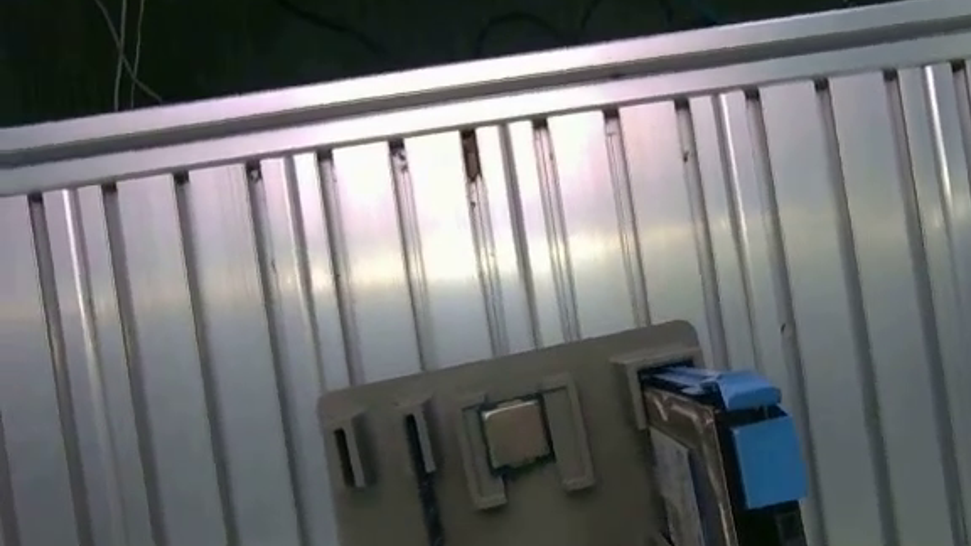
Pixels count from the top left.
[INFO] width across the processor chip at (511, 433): 31 millimetres.
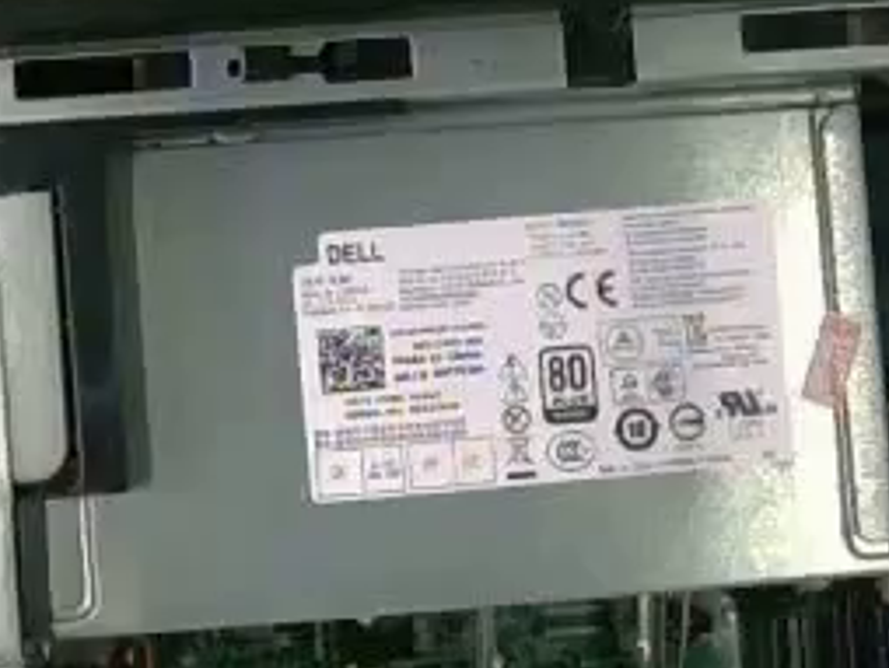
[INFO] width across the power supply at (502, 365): 78 millimetres.
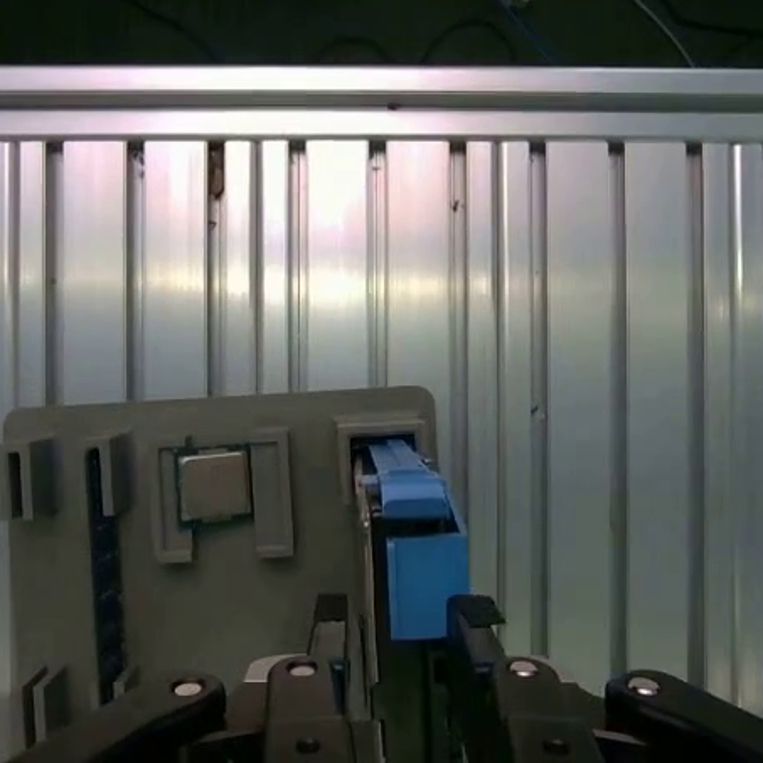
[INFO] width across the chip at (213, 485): 33 millimetres.
